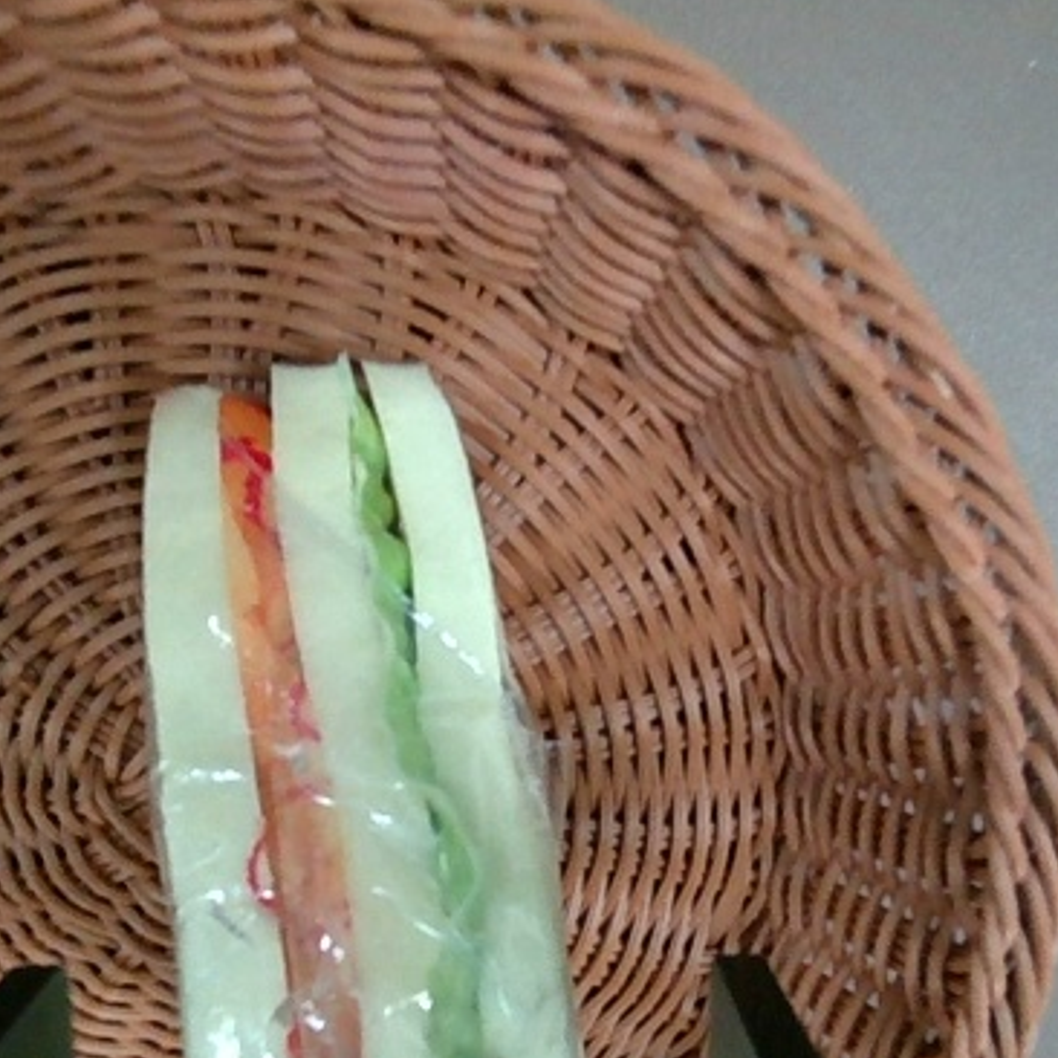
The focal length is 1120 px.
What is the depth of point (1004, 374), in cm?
21.7
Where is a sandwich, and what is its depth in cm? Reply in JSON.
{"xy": [345, 857], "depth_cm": 13.8}
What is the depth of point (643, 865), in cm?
22.3
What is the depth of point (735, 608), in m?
0.21
